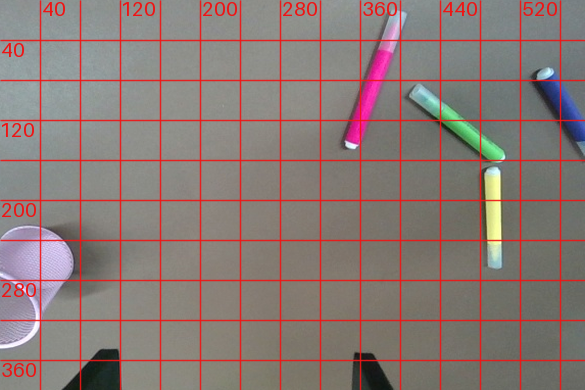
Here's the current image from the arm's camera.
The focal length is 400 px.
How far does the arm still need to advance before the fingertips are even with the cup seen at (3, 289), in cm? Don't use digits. twenty-seven centimetres
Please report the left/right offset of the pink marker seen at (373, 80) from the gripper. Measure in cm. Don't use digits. twelve centimetres right
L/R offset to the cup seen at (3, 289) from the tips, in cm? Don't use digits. twenty-seven centimetres left
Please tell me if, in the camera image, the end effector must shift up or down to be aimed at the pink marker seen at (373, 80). up
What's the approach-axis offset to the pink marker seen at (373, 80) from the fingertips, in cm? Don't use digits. twenty-four centimetres
